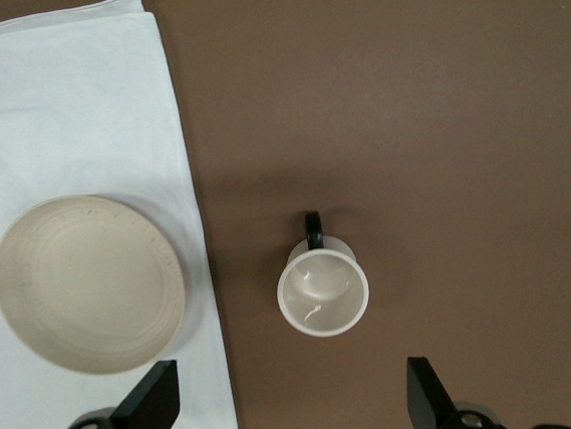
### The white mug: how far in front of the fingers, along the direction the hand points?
32.0cm

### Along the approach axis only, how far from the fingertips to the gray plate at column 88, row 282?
32.3cm

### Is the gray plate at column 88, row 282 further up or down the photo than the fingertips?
up

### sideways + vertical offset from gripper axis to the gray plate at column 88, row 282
left by 27.7cm, then down by 5.3cm

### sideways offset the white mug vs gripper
right by 2.0cm

